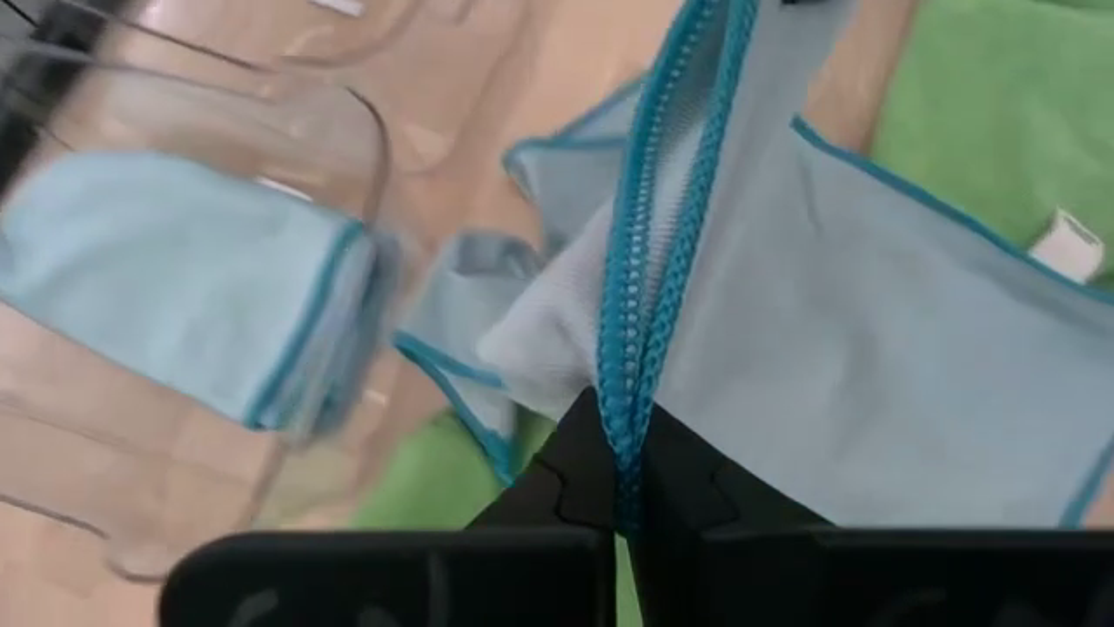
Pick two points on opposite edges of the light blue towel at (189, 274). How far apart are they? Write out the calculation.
Actual size ~ 19.8 cm
Opposite edges: (12, 198), (365, 351)
Size in pixels = sqrt((365 - 12)**2 + (351 - 198)**2) = 385 px
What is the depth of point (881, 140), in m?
0.273
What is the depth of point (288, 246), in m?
0.262
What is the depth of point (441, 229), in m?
0.286
